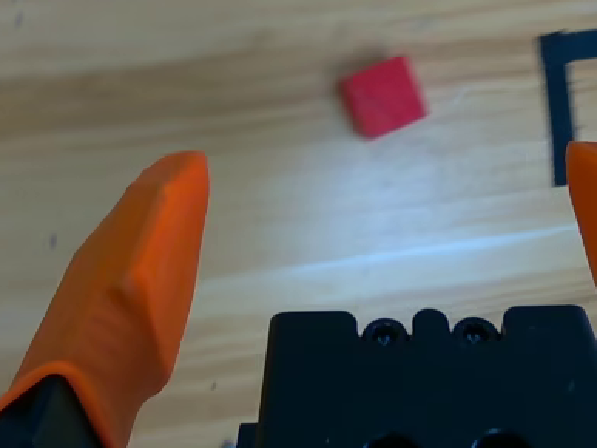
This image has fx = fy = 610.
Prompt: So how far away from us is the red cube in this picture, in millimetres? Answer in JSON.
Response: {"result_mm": 354}

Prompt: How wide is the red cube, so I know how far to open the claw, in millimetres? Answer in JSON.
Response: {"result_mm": 42}

